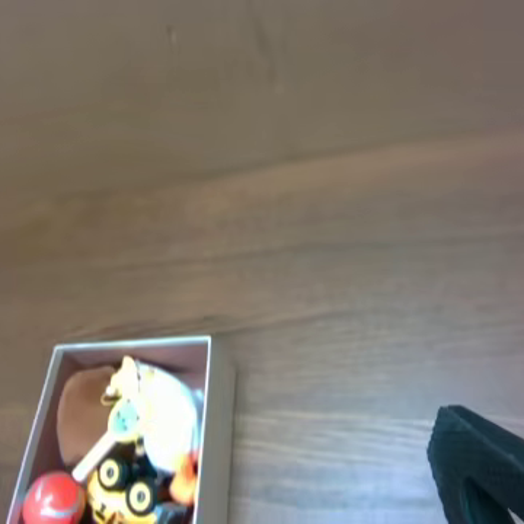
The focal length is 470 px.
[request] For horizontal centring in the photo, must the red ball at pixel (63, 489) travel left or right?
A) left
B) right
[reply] B)
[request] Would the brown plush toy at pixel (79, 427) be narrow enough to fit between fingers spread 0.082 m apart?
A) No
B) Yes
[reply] B)
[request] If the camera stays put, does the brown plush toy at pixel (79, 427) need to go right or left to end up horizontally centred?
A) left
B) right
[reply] B)
